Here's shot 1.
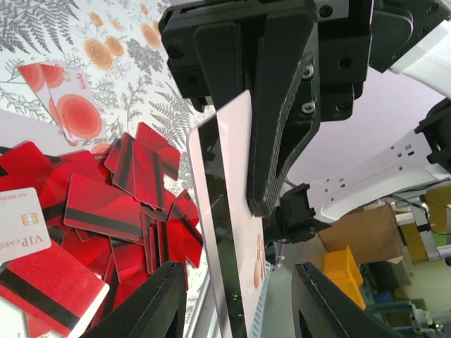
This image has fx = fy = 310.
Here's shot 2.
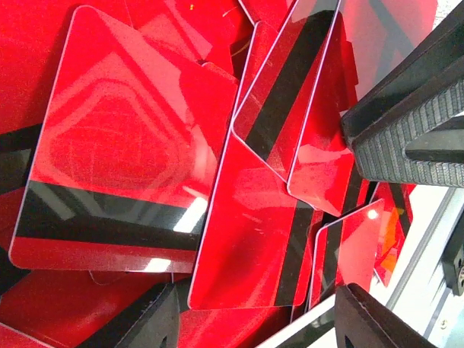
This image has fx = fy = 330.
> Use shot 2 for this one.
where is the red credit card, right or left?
left
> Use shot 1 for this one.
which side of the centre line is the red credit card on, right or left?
left
